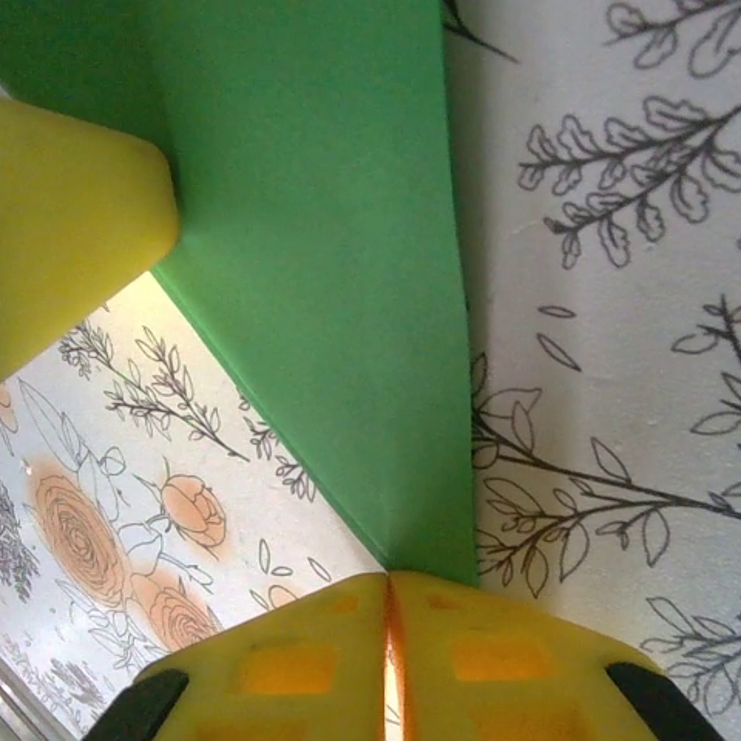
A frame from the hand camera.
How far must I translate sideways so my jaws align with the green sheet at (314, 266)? Left 0.011 m.
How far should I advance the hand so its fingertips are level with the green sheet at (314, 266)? 0.007 m.
